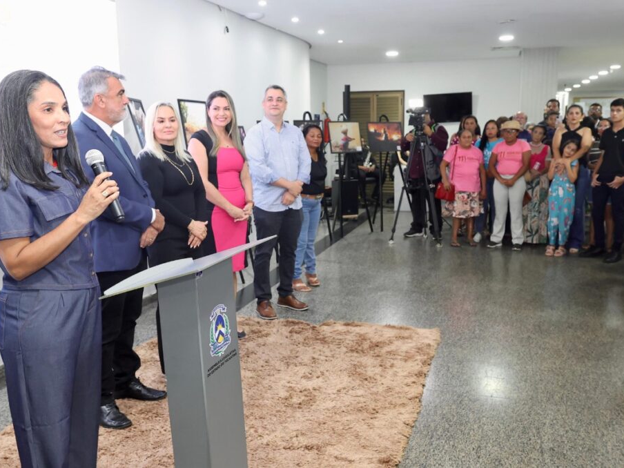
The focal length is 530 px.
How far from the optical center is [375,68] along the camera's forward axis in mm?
11176

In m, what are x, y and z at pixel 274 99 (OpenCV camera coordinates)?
(-0.26, -0.93, 3.69)

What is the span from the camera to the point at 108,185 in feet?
4.71

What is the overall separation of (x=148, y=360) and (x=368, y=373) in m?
1.31

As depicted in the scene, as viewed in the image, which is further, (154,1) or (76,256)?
(154,1)

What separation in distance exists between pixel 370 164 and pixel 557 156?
383 cm

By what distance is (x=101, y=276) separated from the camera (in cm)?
237

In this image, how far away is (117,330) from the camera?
2.42 metres

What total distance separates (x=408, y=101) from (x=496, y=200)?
5394 millimetres

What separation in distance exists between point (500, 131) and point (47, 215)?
5870mm

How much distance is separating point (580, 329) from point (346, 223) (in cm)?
488

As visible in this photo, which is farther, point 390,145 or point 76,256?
point 390,145

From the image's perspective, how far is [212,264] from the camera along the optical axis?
136 cm

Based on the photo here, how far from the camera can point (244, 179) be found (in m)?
3.45

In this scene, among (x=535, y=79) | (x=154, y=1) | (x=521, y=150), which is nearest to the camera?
(x=154, y=1)

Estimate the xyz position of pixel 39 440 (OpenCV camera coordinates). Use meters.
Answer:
(-0.73, 0.55, 1.45)

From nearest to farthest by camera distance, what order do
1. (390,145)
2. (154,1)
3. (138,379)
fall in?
1. (138,379)
2. (154,1)
3. (390,145)

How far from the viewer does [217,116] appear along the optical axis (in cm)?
317

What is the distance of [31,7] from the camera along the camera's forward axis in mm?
3156

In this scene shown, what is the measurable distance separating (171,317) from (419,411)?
157 cm

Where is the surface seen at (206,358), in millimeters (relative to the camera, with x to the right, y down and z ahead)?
(-281, 333, 1436)

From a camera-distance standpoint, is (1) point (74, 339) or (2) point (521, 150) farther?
(2) point (521, 150)

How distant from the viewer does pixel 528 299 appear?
431cm
